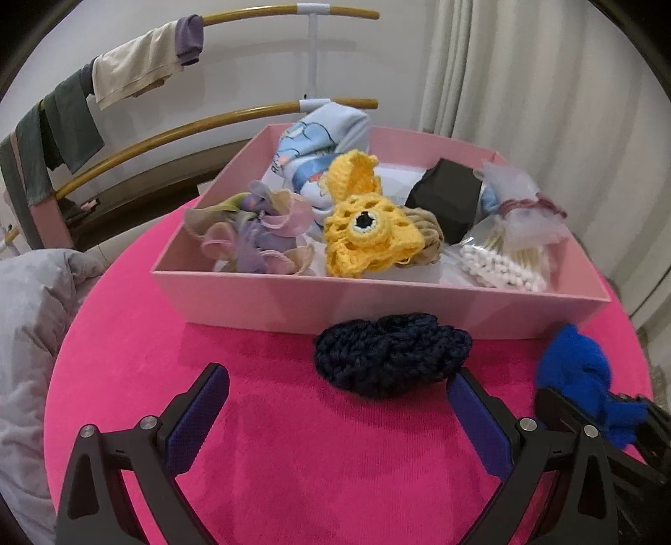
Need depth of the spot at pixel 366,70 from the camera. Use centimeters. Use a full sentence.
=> From the look of it, the spot at pixel 366,70 is 97.3 cm from the camera.
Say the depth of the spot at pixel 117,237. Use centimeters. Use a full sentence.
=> The z-distance from the camera to the spot at pixel 117,237 is 81.1 cm.
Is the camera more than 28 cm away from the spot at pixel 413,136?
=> No.
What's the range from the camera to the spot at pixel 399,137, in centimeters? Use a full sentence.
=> The depth at the spot at pixel 399,137 is 20.6 cm.
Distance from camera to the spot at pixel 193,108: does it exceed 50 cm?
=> Yes.
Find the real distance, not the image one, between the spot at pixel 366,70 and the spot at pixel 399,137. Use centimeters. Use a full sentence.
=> A string stretched from the spot at pixel 366,70 to the spot at pixel 399,137 would measure 126.2 cm.
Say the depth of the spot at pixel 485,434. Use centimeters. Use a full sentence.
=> The spot at pixel 485,434 sits 6.8 cm from the camera.
